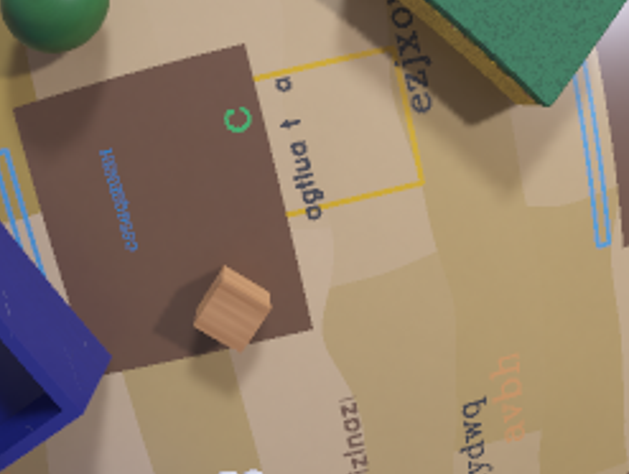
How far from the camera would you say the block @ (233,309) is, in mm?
The block @ (233,309) sits about 239 mm away.

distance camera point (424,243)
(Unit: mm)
Its depth is about 263 mm.

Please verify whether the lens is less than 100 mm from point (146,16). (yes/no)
No.

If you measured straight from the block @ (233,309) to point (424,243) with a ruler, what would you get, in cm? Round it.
Roughly 8 cm in a straight line.

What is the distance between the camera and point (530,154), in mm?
I'd estimate 260 mm.

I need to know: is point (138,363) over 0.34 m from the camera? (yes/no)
No.

